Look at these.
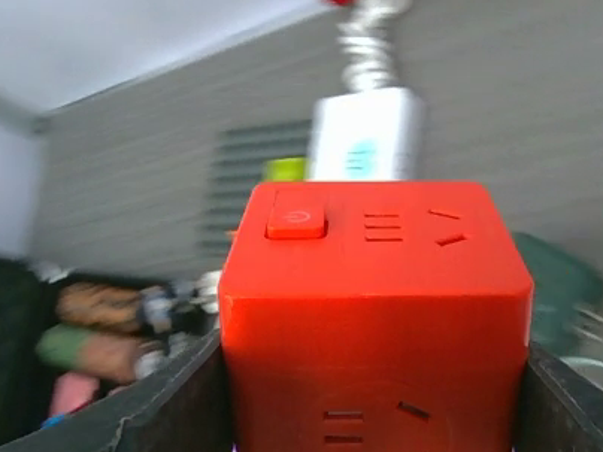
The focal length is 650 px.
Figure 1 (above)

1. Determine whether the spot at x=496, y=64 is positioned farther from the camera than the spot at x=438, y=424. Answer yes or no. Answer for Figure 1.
Yes
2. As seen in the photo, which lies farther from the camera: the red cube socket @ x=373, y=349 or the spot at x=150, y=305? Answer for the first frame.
The spot at x=150, y=305 is further away.
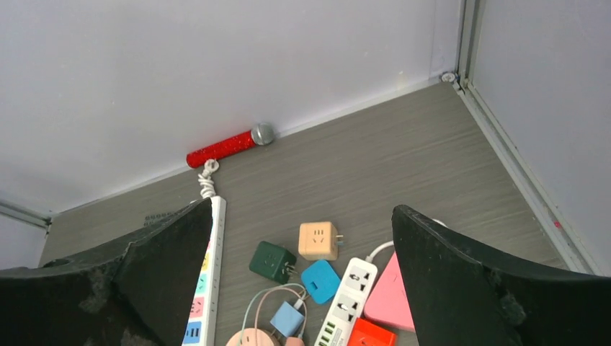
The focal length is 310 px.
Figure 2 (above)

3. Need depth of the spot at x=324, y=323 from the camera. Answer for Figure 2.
Roughly 19.2 inches from the viewpoint.
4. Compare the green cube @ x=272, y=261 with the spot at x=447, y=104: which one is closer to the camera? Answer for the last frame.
The nearer one is the green cube @ x=272, y=261.
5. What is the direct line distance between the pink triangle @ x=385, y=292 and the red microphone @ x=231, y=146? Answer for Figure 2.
It's about 18.7 inches.
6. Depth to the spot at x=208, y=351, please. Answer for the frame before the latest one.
Maybe 5.1 inches.
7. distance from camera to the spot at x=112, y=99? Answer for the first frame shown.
It's 32.6 inches away.
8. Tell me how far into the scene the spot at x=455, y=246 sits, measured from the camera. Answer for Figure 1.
5.0 inches, roughly.
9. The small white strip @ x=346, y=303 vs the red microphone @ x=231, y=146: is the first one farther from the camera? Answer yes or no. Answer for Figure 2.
No
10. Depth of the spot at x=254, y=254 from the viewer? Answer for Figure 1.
Somewhere near 5.2 inches.
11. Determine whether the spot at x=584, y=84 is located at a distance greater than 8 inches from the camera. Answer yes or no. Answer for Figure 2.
Yes
